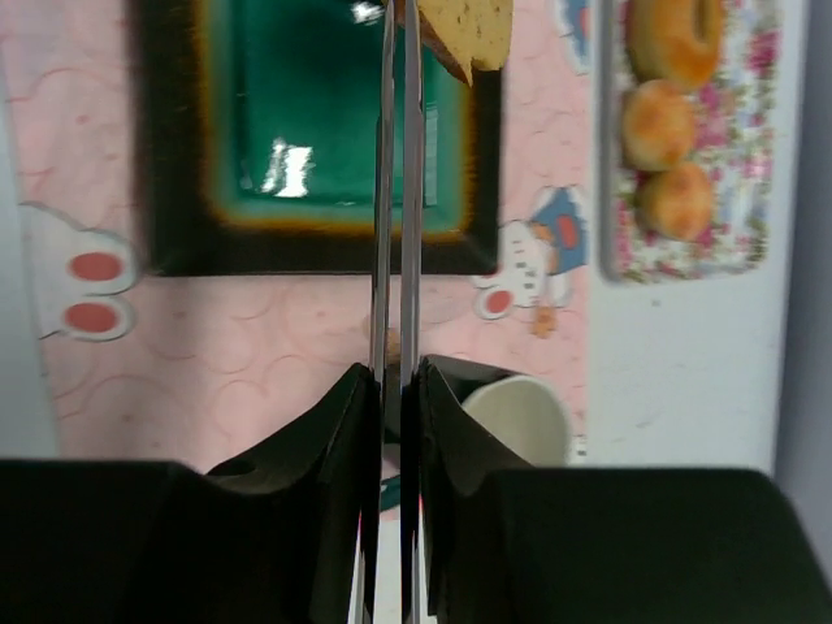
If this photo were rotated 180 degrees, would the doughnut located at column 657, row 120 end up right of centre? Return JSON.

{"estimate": "no"}

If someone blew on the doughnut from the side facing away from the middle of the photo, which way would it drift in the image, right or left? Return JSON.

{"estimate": "left"}

